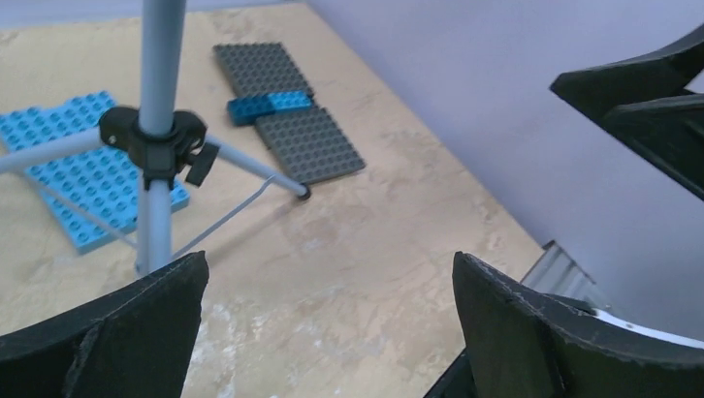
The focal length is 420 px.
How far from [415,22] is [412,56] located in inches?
2.42

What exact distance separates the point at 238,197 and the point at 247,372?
21.6 cm

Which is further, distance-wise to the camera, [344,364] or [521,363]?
[344,364]

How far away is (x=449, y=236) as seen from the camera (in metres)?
0.651

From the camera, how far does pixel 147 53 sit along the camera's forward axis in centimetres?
20.8

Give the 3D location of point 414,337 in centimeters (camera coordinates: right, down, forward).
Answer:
(7.8, 17.4, 52.5)

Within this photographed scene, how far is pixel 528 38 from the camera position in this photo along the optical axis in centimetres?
64.0

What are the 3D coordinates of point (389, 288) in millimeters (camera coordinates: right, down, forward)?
(49, 117, 552)

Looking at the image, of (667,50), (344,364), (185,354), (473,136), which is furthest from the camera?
(473,136)

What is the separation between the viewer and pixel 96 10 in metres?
0.624

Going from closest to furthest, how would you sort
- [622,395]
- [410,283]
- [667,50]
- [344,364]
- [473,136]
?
[622,395], [667,50], [344,364], [410,283], [473,136]

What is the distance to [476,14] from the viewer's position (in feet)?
2.229

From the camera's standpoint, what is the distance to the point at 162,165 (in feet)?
0.811

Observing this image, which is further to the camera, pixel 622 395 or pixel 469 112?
pixel 469 112

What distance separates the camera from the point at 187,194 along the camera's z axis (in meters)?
0.491

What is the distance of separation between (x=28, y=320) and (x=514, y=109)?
70.3 centimetres

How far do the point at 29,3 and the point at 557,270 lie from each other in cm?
89.4

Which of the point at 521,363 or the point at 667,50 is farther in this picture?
the point at 667,50

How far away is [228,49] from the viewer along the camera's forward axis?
0.663 m

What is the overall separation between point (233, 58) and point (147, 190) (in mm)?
460

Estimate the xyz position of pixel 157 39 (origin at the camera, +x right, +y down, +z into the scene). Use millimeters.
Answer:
(-95, -78, 200)

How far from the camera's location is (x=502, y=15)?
25.74 inches

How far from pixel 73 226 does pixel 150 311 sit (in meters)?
0.391
